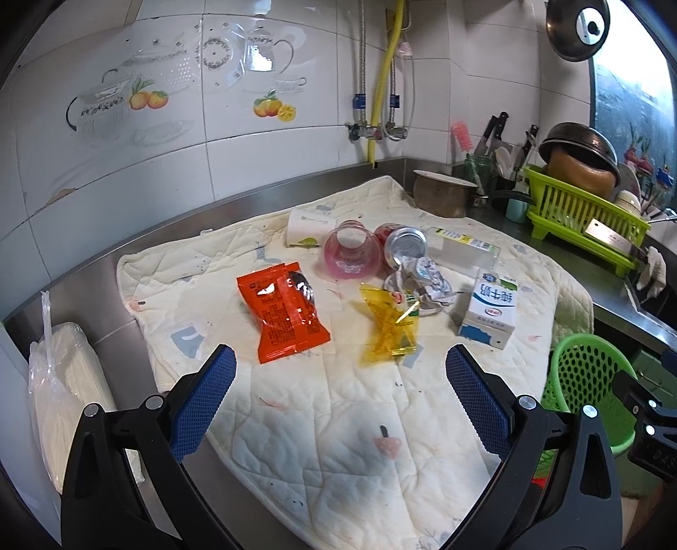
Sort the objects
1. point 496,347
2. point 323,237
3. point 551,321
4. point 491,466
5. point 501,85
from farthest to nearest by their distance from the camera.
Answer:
point 501,85 > point 323,237 > point 551,321 > point 496,347 > point 491,466

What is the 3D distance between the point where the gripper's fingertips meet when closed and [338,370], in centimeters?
14.7

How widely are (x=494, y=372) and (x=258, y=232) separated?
1.413 ft

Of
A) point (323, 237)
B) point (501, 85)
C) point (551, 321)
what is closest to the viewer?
point (551, 321)

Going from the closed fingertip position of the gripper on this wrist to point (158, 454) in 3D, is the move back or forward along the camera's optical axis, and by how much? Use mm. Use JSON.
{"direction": "back", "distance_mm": 88}

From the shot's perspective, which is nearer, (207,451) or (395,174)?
(207,451)

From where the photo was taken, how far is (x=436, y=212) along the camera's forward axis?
634mm

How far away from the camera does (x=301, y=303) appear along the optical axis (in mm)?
288

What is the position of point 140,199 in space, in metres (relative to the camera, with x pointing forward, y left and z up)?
(0.298, 0.305, 0.112)

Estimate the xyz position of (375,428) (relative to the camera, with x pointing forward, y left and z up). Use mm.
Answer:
(202, -31, -139)

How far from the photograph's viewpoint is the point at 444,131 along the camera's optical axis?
26.72 inches

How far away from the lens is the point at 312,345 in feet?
0.937

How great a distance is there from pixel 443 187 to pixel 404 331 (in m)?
0.481

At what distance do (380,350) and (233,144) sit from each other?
40.2cm

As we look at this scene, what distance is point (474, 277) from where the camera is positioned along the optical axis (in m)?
0.398

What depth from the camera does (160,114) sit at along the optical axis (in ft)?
0.870

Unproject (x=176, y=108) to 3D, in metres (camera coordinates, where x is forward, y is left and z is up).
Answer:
(0.281, 0.253, 0.252)

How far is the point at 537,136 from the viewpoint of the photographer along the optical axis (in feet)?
2.026

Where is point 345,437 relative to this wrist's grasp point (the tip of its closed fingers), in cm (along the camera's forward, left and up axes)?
(6.5, -0.4, -10.8)

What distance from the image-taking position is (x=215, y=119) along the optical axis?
0.341 meters

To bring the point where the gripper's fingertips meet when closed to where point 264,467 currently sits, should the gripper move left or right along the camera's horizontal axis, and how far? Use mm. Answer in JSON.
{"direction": "left", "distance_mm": 64}

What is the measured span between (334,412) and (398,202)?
627 mm

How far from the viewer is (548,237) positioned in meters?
0.569

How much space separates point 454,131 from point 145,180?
0.799m

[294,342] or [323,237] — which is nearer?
[294,342]

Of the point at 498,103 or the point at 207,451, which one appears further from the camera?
the point at 498,103

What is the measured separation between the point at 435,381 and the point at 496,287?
0.158 metres
